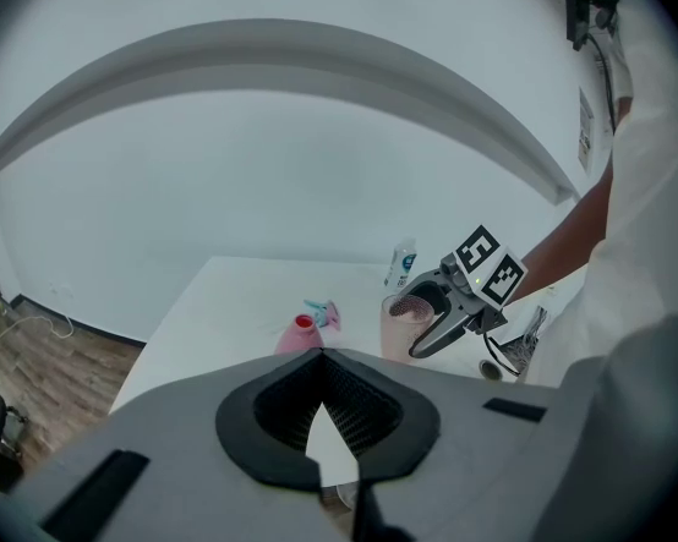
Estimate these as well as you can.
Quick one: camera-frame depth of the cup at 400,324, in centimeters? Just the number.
24.9
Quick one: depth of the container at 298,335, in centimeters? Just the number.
20.8
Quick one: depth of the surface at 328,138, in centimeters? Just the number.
50.8
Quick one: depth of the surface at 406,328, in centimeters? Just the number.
24.6
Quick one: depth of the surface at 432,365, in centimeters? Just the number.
35.5
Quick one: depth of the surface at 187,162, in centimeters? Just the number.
43.5
